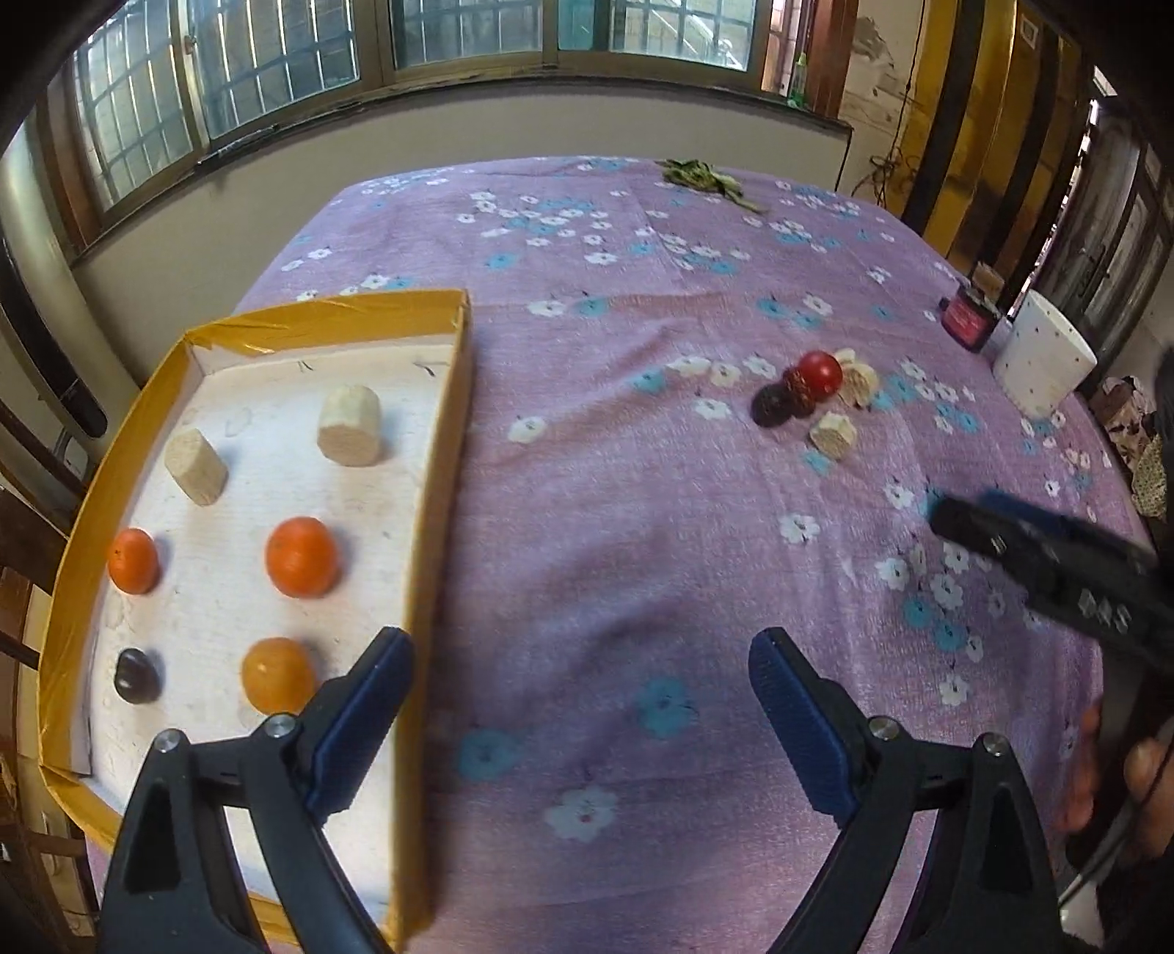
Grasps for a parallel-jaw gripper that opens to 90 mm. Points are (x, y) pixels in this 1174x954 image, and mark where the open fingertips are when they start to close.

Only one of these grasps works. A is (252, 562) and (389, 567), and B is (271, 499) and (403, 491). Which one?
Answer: A

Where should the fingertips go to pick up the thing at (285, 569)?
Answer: [[277, 617], [351, 522]]

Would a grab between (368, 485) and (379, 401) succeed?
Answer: Yes

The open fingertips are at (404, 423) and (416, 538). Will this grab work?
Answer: No

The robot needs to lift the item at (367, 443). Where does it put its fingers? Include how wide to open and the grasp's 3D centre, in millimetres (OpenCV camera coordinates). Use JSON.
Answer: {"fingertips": [[312, 472], [408, 415]], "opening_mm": 59, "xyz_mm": [-112, -32, 210]}

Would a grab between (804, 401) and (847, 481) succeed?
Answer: No

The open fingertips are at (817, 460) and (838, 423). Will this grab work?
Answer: Yes

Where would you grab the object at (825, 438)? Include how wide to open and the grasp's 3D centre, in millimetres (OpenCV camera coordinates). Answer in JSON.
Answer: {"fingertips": [[790, 444], [863, 445]], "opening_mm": 53, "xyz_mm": [139, -34, 223]}

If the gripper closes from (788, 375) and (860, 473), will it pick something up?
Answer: No

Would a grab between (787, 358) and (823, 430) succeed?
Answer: No

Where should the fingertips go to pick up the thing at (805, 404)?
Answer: [[792, 359], [835, 420]]

